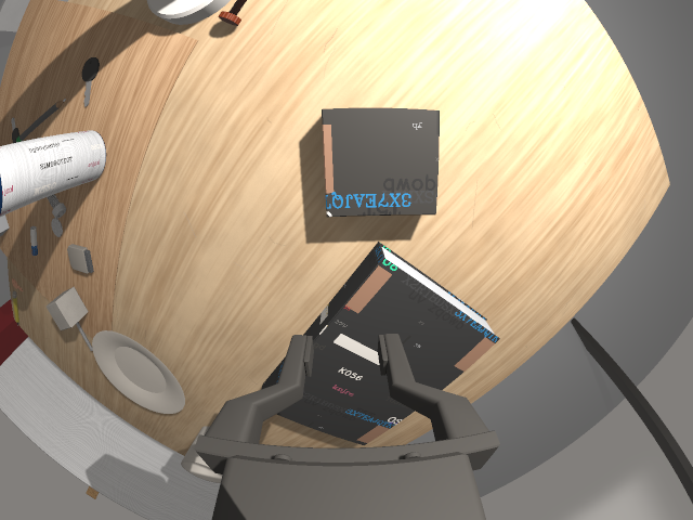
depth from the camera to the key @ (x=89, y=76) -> About 0.161 m.
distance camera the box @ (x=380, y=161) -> About 0.191 m.
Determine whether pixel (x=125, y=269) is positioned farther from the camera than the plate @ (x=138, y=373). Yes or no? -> No.
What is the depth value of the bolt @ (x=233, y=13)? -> About 0.152 m.
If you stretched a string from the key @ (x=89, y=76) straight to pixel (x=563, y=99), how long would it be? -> About 0.470 m.
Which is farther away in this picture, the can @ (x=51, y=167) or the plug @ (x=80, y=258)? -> The plug.
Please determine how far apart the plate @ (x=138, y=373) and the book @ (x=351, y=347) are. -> About 0.330 m.
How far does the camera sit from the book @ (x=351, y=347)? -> About 0.252 m.
